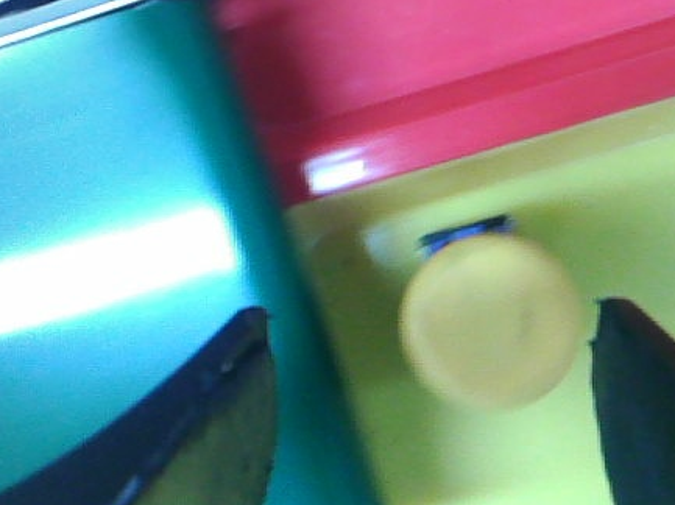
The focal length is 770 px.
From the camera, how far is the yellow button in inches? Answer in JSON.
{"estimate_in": 6.4}
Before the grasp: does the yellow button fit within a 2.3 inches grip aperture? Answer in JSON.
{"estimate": true}
